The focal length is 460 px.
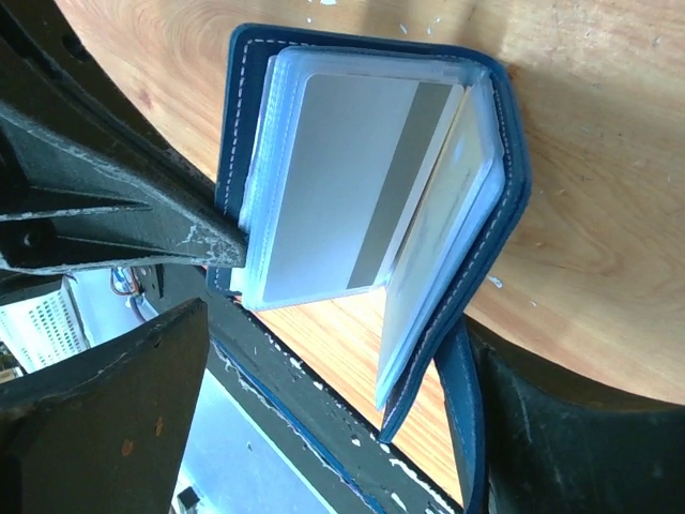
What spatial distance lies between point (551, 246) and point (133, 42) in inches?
11.59

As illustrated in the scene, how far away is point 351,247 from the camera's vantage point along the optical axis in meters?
0.157

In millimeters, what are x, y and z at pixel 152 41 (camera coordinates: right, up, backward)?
(-119, 135, -284)

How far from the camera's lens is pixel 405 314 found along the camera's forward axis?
138 mm

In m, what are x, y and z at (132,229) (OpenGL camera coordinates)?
(-0.070, 0.009, -0.151)

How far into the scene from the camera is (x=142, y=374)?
0.099 metres

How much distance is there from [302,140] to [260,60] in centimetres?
2.2

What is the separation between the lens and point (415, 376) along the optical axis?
0.424 feet

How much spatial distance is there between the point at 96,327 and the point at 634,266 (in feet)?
2.787

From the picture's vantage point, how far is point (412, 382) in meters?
0.131

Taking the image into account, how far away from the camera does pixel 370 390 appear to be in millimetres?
260

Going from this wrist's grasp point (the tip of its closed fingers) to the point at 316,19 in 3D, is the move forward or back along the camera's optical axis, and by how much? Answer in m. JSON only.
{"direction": "forward", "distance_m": 0.035}

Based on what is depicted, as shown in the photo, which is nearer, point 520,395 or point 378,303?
point 520,395

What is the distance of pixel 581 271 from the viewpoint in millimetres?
147

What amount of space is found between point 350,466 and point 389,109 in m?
0.263

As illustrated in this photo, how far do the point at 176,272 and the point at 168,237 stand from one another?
27.0 cm

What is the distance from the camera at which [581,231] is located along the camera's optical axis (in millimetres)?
142

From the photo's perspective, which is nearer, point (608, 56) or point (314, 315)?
point (608, 56)

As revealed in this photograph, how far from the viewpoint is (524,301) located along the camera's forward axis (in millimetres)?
166

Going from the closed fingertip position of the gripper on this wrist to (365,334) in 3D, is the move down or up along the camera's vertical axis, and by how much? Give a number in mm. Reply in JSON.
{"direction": "down", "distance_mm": 24}

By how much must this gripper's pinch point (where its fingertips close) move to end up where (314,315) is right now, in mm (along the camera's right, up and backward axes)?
(-10, -17, -123)

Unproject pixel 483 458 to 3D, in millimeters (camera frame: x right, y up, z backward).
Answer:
(30, -43, -98)

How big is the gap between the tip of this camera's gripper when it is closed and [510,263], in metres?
0.070

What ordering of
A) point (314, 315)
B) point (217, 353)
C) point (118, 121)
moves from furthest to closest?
point (217, 353), point (314, 315), point (118, 121)

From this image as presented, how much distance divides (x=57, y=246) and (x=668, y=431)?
6.78 inches

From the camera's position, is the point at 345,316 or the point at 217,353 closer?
the point at 345,316

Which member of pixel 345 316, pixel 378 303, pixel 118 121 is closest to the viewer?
pixel 118 121
